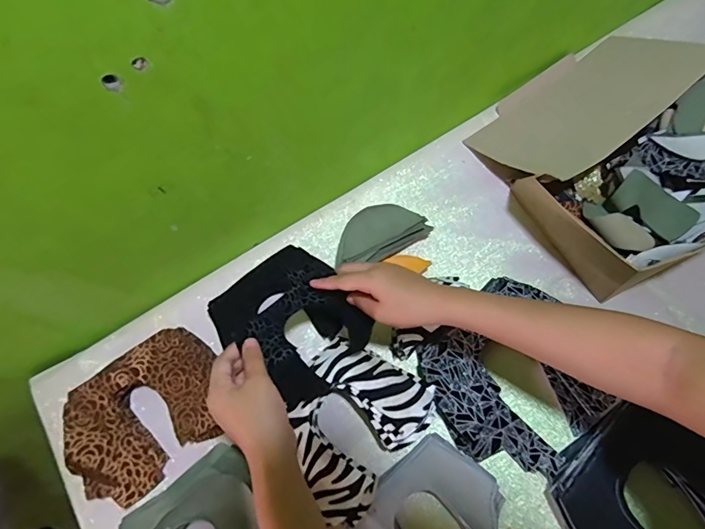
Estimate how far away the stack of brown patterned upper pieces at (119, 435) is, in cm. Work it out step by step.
Edge pixels: (65, 462), (216, 355)
Physical size ≈ 20.8 cm
Apparent size = √((216 − 65)² + (462 − 355)²) = 185 px
Focal length ≈ 440 px
Depth = focal length × physical size / apparent size = 440 × 20.8 / 185 = 49.5 cm
